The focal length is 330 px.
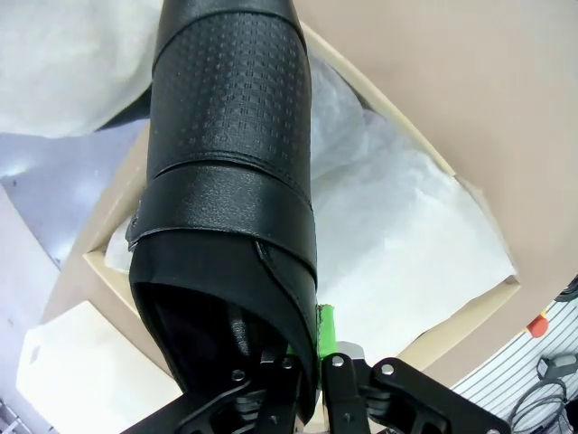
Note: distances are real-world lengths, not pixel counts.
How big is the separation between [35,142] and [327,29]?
6.646ft

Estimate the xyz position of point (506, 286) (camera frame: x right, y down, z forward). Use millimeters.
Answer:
(282, 79, 354)

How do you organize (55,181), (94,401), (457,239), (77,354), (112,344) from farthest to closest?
(55,181) → (112,344) → (77,354) → (94,401) → (457,239)

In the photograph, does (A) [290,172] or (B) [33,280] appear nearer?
(A) [290,172]

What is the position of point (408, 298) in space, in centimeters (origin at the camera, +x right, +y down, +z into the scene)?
(12.8, 7.8, 32.6)

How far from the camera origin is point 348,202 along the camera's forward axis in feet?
1.026

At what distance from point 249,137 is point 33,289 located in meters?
2.632

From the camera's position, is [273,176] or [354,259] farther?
[354,259]

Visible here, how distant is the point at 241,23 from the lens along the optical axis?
0.348ft

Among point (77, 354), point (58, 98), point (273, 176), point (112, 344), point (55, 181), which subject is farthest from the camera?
point (55, 181)

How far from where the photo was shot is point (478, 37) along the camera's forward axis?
30.6 cm

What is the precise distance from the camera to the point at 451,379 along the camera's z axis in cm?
43.3

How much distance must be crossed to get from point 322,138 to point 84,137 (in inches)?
65.85

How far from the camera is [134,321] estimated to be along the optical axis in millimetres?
490

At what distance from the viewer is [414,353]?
1.328 ft

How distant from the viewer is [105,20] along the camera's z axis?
300 mm

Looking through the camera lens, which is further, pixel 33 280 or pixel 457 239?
pixel 33 280

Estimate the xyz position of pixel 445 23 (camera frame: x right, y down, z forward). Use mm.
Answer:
(189, -243, 309)

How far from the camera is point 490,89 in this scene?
32.1 centimetres

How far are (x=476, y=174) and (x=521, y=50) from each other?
0.183 m

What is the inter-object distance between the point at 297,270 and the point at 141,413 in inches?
18.47

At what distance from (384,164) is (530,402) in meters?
0.756

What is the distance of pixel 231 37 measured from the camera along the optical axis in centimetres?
10.5
